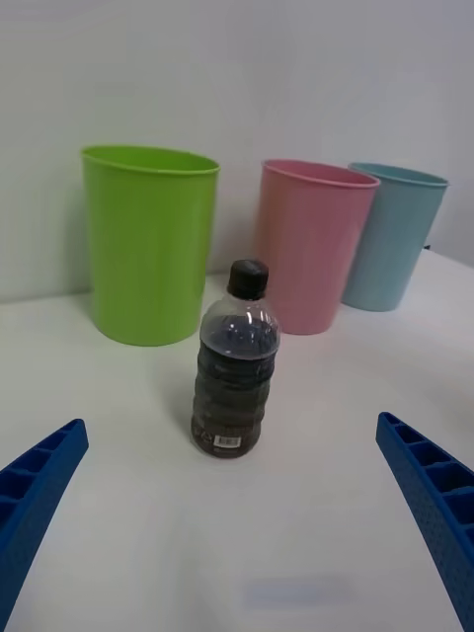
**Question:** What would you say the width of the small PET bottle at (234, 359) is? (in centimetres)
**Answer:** 6.5 cm

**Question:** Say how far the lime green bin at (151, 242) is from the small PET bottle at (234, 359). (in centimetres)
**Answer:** 19.7 cm

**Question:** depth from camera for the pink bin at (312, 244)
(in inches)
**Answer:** 19.9 in

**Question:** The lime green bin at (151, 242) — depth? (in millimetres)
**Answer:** 435 mm

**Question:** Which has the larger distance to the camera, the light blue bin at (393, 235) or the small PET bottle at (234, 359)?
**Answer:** The light blue bin

